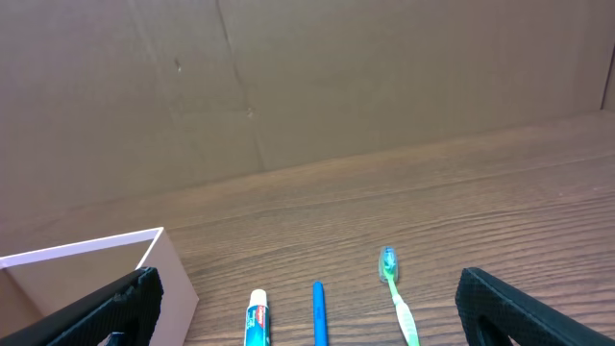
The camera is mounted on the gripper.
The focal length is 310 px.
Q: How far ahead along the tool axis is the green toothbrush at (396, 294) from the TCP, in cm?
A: The forward distance from the fingertips along the gripper's pointing direction to the green toothbrush at (396, 294) is 15.3 centimeters.
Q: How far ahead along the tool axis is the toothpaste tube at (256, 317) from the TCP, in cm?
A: The forward distance from the fingertips along the gripper's pointing direction to the toothpaste tube at (256, 317) is 13.7 centimeters.
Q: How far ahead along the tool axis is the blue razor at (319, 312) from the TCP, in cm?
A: The forward distance from the fingertips along the gripper's pointing direction to the blue razor at (319, 312) is 13.9 centimeters.
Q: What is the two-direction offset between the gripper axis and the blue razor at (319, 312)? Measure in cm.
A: The alignment correction needed for the blue razor at (319, 312) in the tool frame is 1.3 centimeters to the right and 17.1 centimeters down.
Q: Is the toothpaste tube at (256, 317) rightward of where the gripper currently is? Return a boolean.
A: False
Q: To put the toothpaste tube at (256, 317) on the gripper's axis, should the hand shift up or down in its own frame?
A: In gripper coordinates, the vertical direction toward the toothpaste tube at (256, 317) is down.
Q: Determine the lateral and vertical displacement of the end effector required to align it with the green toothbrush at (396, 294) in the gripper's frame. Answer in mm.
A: The sideways and vertical offset from the gripper's axis to the green toothbrush at (396, 294) is 88 millimeters to the right and 162 millimeters down.
